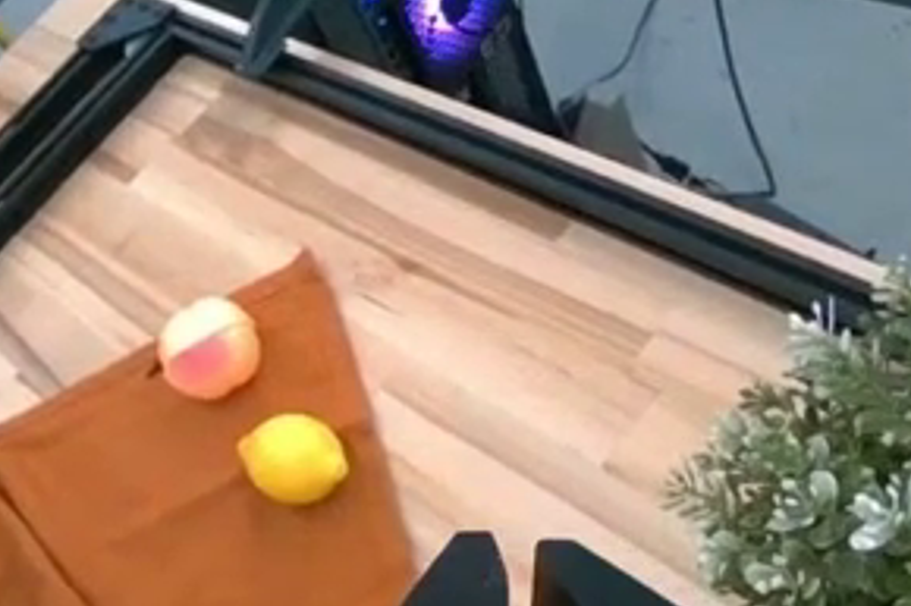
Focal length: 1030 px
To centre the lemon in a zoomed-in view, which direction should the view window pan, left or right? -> left
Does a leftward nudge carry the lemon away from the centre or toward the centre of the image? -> away from the centre
